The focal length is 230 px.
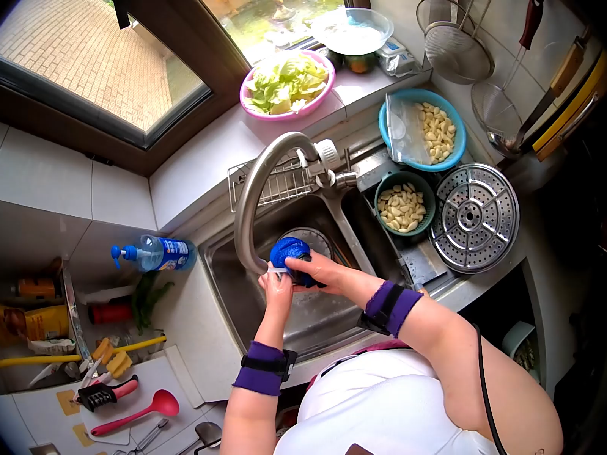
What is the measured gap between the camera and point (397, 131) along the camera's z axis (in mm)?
484

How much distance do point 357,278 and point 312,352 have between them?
281mm

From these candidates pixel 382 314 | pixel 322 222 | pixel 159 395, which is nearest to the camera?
pixel 382 314

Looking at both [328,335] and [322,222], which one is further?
[322,222]

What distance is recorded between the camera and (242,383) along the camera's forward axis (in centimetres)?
34.3

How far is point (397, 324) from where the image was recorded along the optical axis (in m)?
0.34

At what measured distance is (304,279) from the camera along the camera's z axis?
457 mm

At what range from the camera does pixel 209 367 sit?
614mm

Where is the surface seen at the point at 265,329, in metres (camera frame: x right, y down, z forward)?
(-0.072, 0.196, 0.416)

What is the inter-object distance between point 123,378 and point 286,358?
493 millimetres

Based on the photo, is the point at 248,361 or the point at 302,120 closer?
the point at 248,361

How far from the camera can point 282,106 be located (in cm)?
45.4

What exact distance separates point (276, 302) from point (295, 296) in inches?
13.87

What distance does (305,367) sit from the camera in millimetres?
527

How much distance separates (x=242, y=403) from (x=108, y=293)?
0.69m

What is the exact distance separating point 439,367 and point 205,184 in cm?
62.5

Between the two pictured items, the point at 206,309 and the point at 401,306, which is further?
the point at 206,309

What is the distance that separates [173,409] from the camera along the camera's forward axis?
0.42m

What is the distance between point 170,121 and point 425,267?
0.79m

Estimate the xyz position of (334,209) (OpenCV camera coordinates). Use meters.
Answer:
(0.079, -0.047, 0.592)

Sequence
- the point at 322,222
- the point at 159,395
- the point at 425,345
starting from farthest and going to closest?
the point at 322,222
the point at 159,395
the point at 425,345

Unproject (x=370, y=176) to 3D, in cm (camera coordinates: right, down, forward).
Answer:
(17.4, -13.1, 57.8)

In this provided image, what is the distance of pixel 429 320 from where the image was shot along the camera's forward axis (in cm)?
29.7
